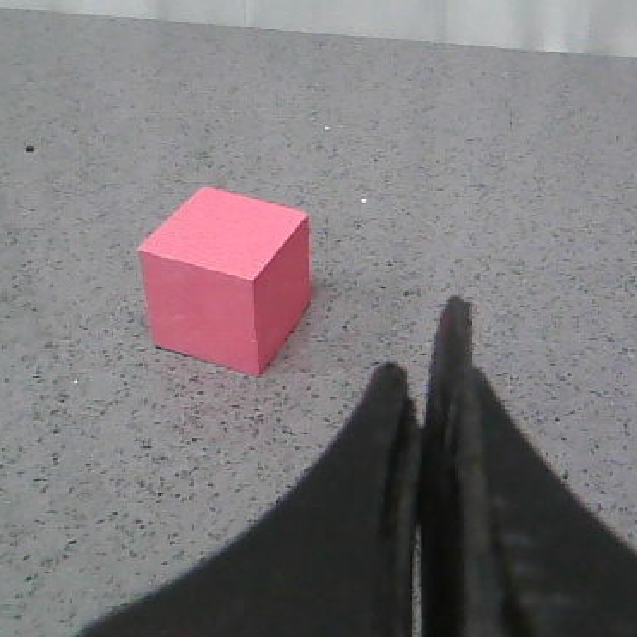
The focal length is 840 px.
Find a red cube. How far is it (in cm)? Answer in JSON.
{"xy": [227, 260], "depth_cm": 39.1}
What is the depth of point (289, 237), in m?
0.409
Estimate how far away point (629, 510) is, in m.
0.363
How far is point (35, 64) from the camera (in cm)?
69.3
